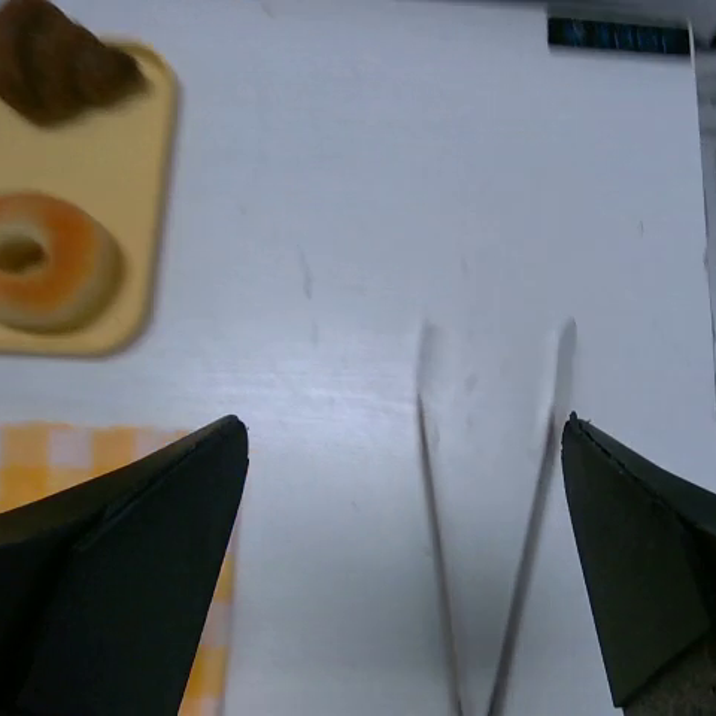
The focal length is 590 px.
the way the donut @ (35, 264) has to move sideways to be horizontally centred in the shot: right.
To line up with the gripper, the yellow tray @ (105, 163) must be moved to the right in this image.
